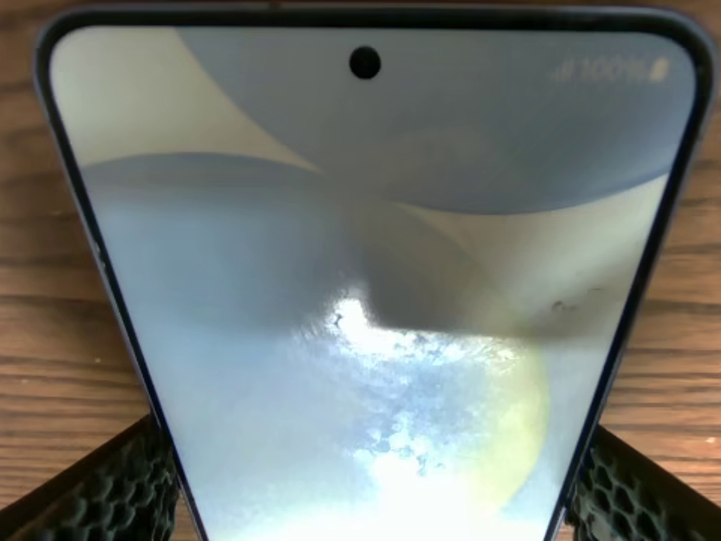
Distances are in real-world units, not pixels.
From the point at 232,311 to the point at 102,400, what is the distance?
0.044 m

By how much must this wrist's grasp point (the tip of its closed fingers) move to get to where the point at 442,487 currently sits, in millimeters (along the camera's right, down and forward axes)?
(12, 7, -3)

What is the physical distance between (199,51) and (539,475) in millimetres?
88

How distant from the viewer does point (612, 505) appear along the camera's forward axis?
0.076m

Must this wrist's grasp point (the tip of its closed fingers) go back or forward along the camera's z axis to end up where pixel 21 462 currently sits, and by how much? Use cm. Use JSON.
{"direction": "forward", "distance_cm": 1.8}

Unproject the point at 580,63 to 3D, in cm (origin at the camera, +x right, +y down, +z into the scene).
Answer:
(2.6, -2.5, 5.6)

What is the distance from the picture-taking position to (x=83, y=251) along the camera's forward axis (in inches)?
3.10

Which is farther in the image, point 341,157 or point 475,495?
point 475,495

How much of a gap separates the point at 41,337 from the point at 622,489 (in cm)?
10.2

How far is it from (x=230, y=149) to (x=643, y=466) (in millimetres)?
74

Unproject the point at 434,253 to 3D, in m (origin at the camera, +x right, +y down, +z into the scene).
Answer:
(0.011, -0.002, 0.069)

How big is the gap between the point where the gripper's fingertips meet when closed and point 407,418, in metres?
0.014

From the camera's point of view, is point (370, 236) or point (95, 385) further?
point (95, 385)

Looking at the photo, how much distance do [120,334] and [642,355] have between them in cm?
9.3

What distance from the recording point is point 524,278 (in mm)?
70

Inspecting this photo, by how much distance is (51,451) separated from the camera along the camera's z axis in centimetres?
11.0

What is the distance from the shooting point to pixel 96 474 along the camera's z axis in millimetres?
71

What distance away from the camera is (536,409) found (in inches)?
3.22

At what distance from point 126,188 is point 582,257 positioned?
0.208 ft

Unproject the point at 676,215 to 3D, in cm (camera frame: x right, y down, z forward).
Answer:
(4.6, -0.8, 6.8)

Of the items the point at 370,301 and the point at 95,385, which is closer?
the point at 370,301

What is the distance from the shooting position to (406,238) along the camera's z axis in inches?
2.67

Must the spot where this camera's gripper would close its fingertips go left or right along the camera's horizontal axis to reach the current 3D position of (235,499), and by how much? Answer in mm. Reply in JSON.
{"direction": "left", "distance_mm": 28}

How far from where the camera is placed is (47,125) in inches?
2.64

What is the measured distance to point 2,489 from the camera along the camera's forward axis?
0.395 feet
